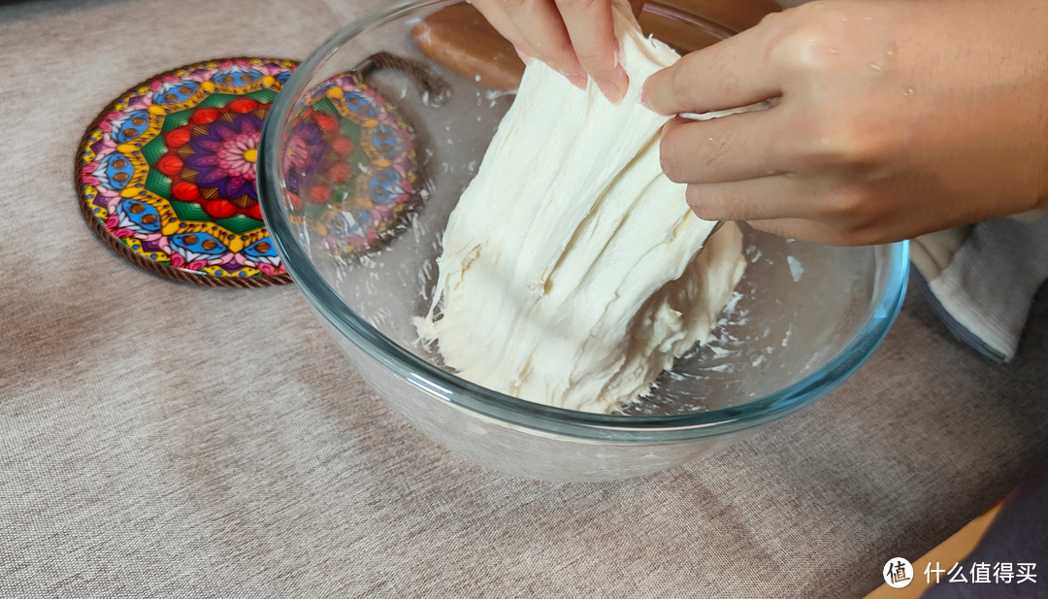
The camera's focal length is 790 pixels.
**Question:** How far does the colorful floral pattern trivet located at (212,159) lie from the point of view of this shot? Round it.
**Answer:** Somewhere near 40 cm.

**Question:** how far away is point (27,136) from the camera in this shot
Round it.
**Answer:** The camera is 41 cm from point (27,136).

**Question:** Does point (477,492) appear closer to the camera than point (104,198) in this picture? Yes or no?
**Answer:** yes

